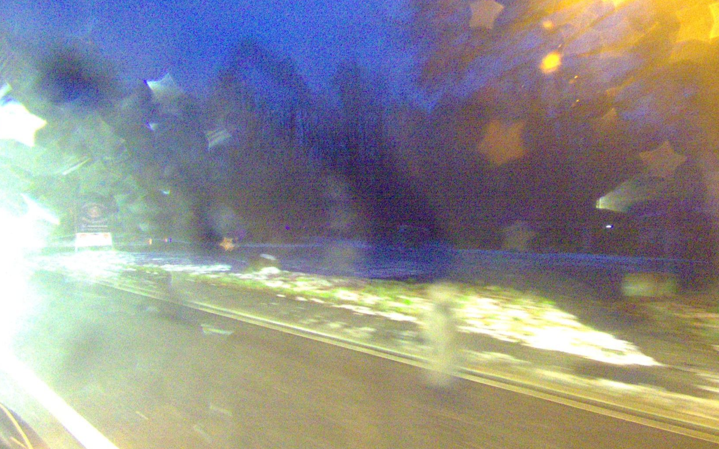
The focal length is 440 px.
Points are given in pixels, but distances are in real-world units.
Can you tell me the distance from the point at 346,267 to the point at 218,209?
29.3 metres

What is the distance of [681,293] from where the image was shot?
8737 millimetres

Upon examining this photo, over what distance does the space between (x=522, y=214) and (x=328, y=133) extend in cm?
2465

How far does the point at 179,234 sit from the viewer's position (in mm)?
45250

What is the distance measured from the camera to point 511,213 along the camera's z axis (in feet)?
153

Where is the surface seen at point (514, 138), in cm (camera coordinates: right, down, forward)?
(456, -244, 1273)

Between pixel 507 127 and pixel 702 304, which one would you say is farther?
pixel 507 127

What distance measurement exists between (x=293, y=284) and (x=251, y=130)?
174ft

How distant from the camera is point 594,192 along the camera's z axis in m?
45.5

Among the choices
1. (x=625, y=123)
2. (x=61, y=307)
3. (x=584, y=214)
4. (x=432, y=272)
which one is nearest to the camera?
(x=61, y=307)

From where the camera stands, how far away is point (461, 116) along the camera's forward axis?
9.94 metres

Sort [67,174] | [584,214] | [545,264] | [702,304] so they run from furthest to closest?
[584,214]
[67,174]
[545,264]
[702,304]

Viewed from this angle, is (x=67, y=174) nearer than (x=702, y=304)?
No

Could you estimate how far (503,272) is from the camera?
1516cm

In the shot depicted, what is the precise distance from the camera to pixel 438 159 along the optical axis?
5285 centimetres

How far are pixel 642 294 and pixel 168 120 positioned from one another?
7272 cm

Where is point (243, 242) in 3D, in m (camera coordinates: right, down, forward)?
(-9.98, 1.49, 37.90)

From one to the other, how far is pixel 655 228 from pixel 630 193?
60.5 ft

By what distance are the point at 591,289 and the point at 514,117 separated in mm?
4772

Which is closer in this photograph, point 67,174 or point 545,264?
point 545,264

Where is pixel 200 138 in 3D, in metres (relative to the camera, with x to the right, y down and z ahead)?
(-25.18, -13.38, 69.83)

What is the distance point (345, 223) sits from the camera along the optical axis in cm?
6077

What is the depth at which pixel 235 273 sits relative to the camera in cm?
1284
